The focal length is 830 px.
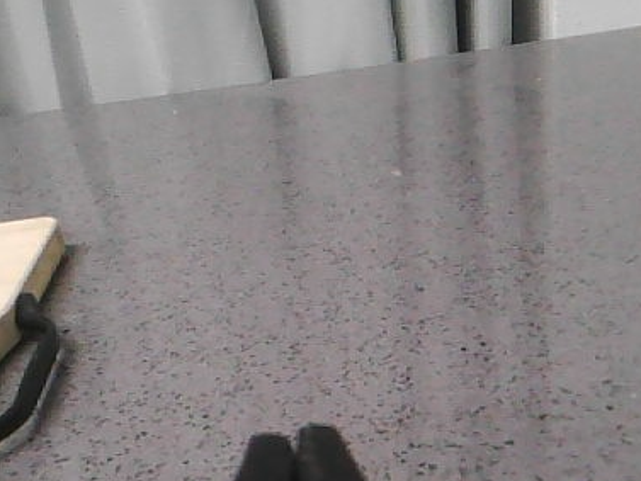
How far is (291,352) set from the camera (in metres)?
0.308

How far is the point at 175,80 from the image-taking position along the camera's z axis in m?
0.719

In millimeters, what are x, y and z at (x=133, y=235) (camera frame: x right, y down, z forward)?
(-98, -3, 433)

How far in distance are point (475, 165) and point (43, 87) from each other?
43.3 centimetres

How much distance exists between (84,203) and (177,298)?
159mm

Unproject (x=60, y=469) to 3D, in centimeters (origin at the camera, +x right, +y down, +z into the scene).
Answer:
(-8.2, 7.2, 26.0)

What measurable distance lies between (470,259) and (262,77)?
0.412 metres

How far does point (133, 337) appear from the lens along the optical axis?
333 millimetres

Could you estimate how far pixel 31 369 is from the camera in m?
0.293

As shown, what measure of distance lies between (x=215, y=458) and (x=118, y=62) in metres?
0.546

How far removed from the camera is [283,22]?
2.356ft

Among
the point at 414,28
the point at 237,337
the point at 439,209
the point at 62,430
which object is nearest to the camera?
the point at 62,430

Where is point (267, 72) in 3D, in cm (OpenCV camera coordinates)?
(-4.6, -14.6, 72.9)

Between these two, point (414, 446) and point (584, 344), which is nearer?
point (414, 446)

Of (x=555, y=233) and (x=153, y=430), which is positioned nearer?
(x=153, y=430)

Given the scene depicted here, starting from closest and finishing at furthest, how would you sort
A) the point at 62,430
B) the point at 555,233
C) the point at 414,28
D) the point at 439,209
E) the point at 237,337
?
the point at 62,430
the point at 237,337
the point at 555,233
the point at 439,209
the point at 414,28

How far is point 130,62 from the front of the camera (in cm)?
73.1

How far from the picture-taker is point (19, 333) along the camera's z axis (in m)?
0.336

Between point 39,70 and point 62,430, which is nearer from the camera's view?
point 62,430

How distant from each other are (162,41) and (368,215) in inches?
14.10

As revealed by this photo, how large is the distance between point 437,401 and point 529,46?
51.1cm

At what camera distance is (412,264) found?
36.4 cm

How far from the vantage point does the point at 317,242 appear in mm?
398
